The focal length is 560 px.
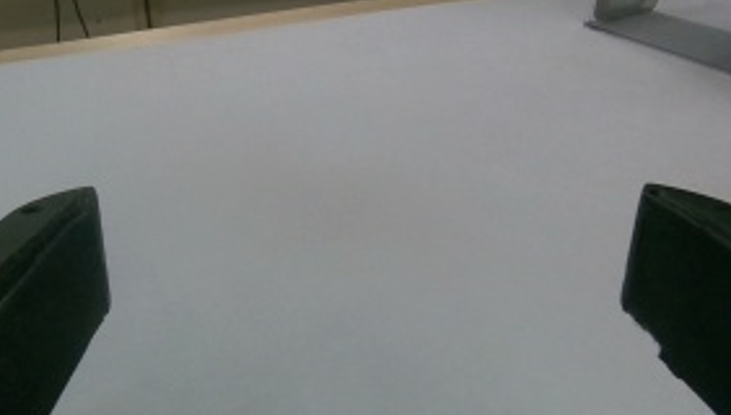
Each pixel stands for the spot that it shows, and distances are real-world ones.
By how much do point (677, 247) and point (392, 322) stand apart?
0.125 m

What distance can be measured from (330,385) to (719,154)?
0.263m

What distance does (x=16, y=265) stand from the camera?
0.068 metres

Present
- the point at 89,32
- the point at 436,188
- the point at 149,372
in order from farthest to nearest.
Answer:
the point at 89,32 > the point at 436,188 > the point at 149,372

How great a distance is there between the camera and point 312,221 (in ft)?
0.807

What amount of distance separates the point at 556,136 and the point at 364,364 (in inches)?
7.82

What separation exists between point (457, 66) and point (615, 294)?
222mm

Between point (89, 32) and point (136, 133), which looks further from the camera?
point (89, 32)

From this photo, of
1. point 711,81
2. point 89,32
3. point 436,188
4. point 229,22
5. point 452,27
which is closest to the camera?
point 436,188

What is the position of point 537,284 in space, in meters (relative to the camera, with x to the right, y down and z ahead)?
(0.065, 0.029, 0.225)

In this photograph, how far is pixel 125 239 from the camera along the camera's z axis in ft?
0.738

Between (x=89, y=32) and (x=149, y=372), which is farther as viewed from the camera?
(x=89, y=32)

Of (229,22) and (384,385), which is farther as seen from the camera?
(229,22)

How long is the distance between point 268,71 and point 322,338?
0.747ft

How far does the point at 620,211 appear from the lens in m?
0.271

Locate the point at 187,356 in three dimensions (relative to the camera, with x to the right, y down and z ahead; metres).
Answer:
(-0.059, 0.049, 0.182)

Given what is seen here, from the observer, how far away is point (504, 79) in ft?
1.277

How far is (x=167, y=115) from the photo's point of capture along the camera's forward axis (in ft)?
1.021

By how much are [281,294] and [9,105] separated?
223 mm

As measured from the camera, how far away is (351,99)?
346 millimetres

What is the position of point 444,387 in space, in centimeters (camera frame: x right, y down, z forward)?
(2.4, 5.6, 18.3)

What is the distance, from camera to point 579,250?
0.244 meters

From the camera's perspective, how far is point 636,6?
45.2cm
